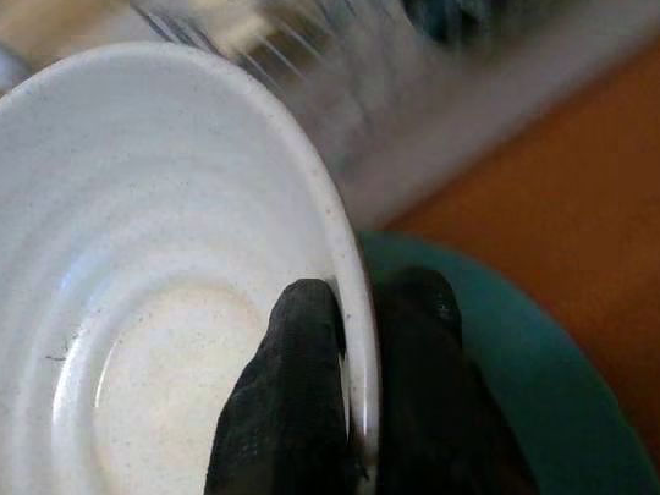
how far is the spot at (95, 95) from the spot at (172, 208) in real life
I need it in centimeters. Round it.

approx 4 cm

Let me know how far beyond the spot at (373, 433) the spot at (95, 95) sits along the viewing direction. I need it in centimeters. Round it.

6 cm.

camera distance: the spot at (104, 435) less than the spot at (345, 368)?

no

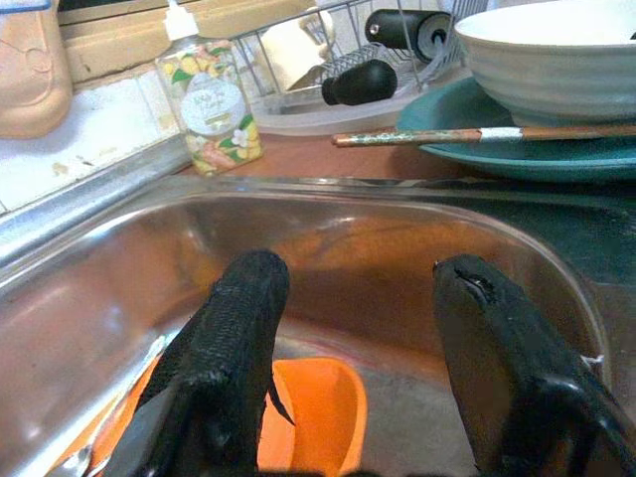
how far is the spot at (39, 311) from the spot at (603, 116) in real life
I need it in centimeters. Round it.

approx 42 cm

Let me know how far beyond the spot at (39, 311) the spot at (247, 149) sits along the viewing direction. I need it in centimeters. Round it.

11 cm.

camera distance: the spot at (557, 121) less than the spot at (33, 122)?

yes

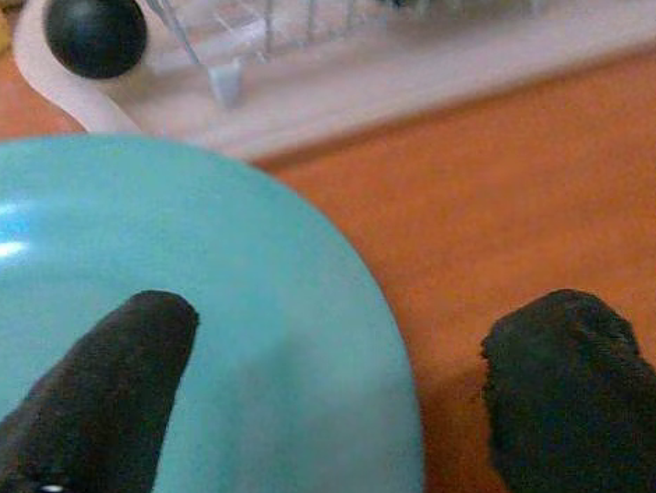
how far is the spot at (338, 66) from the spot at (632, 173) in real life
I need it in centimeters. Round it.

approx 14 cm

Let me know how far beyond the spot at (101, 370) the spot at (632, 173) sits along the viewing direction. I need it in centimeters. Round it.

15 cm.

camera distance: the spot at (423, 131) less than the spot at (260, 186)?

no

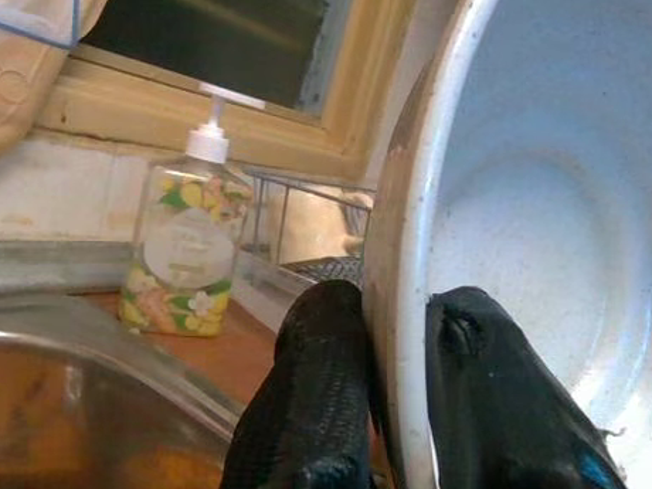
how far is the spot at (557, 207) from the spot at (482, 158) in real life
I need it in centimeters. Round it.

approx 3 cm

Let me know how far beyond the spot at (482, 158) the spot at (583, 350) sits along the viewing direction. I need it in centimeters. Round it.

3 cm.

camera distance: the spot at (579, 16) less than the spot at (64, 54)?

yes

